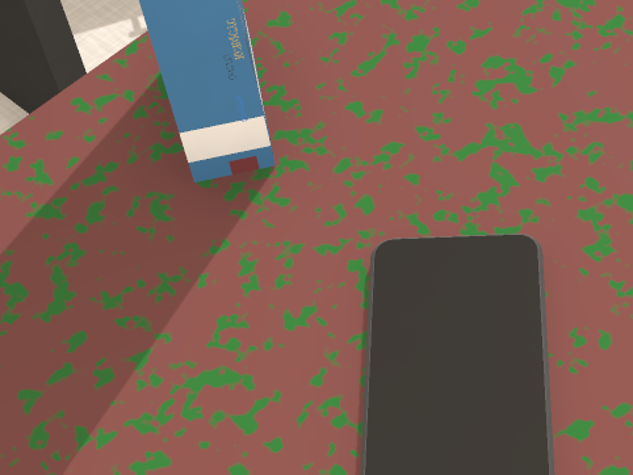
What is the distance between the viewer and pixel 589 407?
524 millimetres

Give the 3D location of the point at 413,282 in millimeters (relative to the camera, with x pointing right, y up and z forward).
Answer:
(39, -18, 563)

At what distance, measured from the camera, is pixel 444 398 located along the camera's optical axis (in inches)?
20.72

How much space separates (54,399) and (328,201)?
0.144 m

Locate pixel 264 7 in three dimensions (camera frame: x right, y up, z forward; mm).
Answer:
(-26, 115, 697)

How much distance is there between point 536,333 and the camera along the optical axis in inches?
21.23

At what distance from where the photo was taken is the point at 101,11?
192.9 cm

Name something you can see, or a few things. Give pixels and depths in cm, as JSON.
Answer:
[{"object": "phone", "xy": [457, 406], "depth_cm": 52.3}]

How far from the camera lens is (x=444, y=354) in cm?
53.9

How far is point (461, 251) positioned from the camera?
570 mm

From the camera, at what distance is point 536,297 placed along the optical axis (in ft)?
1.806

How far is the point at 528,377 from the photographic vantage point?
527mm
